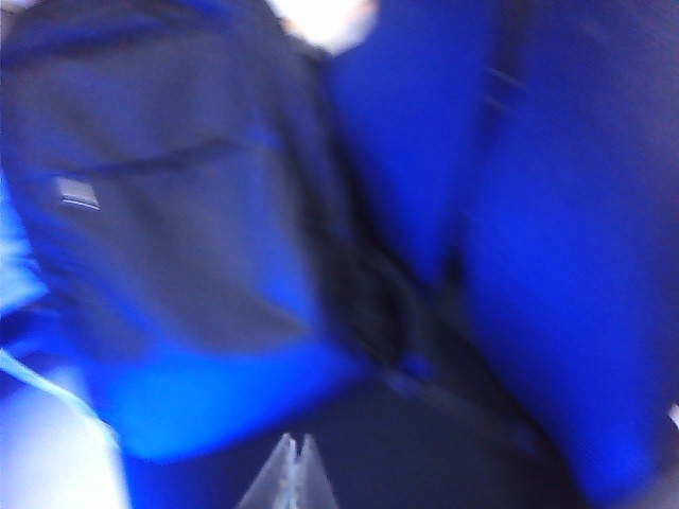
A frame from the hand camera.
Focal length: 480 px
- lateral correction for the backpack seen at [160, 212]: left
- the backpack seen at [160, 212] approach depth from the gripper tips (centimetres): 34.0
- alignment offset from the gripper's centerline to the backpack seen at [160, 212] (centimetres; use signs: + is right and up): (-17.1, -12.2)
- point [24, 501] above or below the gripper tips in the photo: below
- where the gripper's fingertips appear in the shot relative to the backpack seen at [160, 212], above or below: below
